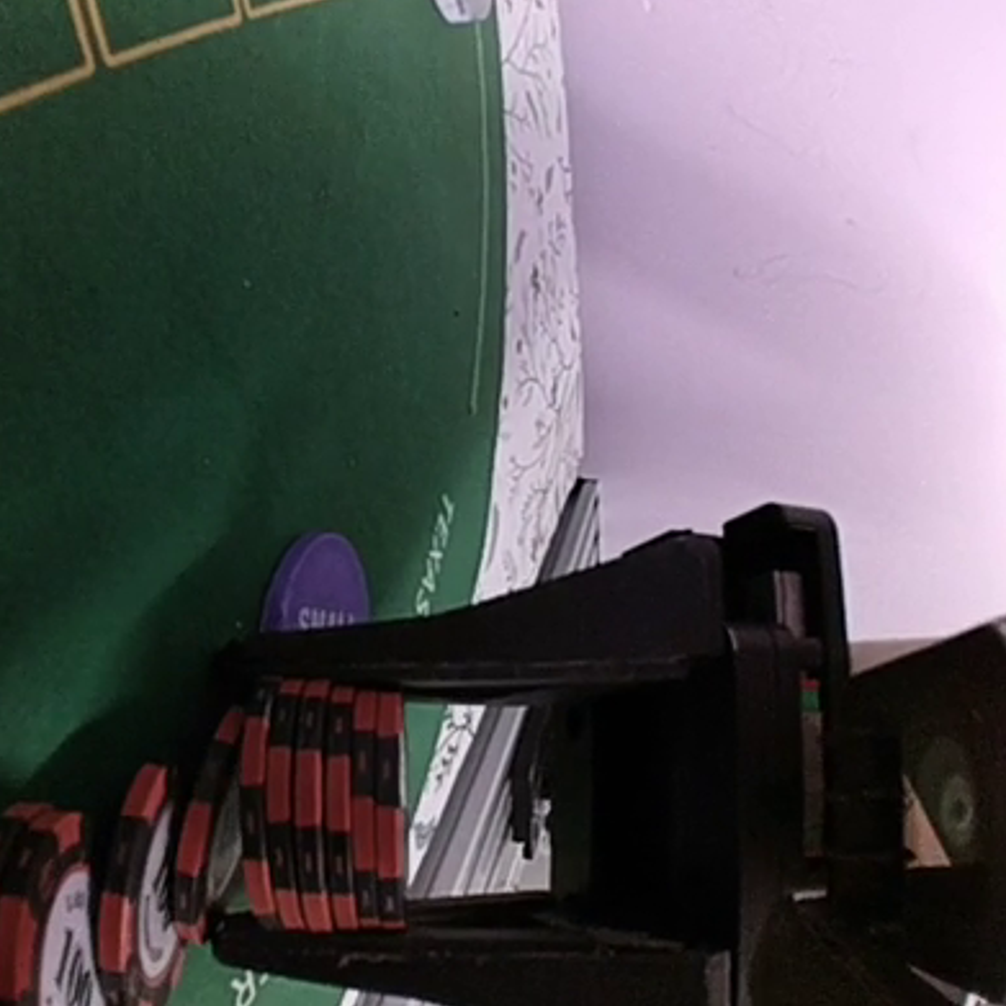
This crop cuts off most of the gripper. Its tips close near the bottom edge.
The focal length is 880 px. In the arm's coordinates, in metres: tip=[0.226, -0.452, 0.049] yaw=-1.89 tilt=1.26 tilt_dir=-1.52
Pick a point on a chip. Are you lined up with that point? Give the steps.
Chip: pixel (137, 945)
Spot straight below the gripper: (103, 888)
Offset right in the picture ≈ -0.007 m (measured in the arm's xy plane; from this camera angle, the point appears right of the landing spot)
Offset up in the picture ≈ -0.002 m
Picture right, in the arm's axes = (cos(yaw), sin(yaw)) = (cos(-1.89), sin(-1.89)) = (-0.314, -0.949)
Picture up, in the arm's axes = (-sin(yaw), cos(yaw)) = (0.949, -0.314)
Move = offset right · picture right + offset up · picture up = -0.007 · (-0.314, -0.949) + (-0.002) · (0.949, -0.314) = (0.000, 0.007) m
Target = tip + move = (0.226, -0.452) + (0.000, 0.007) = (0.226, -0.445) m
Distance to move = √(0.000² + 0.007²) = 0.007 m
Lined up (within 0.02 m)? 0.007 < 0.02, so yes
